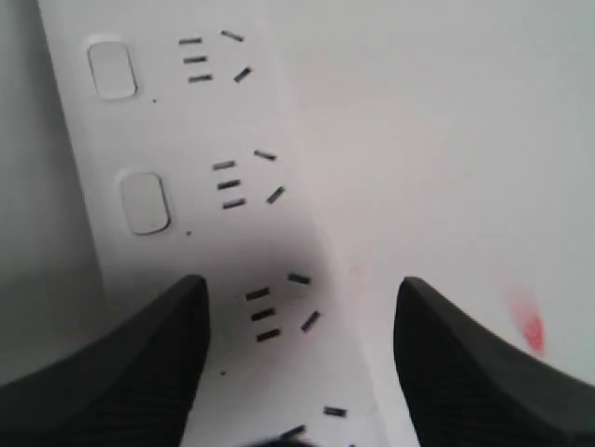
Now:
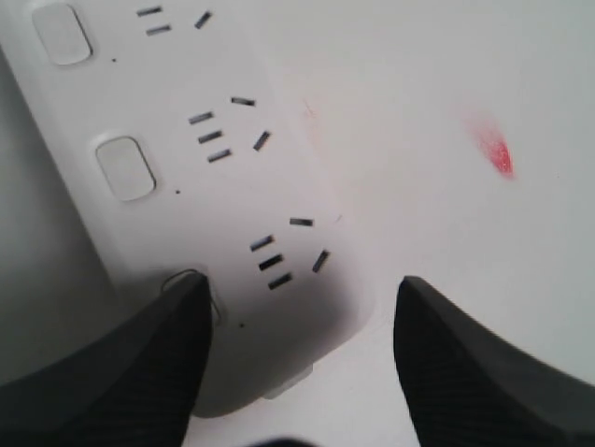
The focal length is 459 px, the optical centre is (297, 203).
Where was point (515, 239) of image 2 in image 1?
hidden
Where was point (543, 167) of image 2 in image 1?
[570, 348]
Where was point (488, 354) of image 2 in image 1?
on the gripper
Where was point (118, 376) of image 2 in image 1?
on the gripper
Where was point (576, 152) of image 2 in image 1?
out of view
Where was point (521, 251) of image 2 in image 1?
hidden
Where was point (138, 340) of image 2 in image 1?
on the gripper
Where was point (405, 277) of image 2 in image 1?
on the gripper
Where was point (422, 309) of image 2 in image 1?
on the gripper
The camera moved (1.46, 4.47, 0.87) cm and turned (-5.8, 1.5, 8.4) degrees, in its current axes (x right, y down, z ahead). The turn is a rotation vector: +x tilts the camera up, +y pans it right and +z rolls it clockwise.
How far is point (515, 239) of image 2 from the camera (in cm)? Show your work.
Same point in image 1: hidden, so can't triangulate
Depth ~ 21.3 cm
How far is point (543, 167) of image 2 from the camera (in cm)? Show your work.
Same point in image 1: (570, 348)
Lens distortion: small
Corrected for the turn = (570, 348) rotated by (5.8, -1.5, -8.4) degrees = (562, 258)
Parallax in y = 258 - 167 = 91 px
Pixels from centre = 258 - 203 = 55 px
Depth = (focal length * move down - pixels from centre * move ahead) / parallax = (459 * 4.47 - 55 * 0.87) / 91 = (2051.73 - 47.85) / 91 = 2003.88 / 91 = 22.0 cm
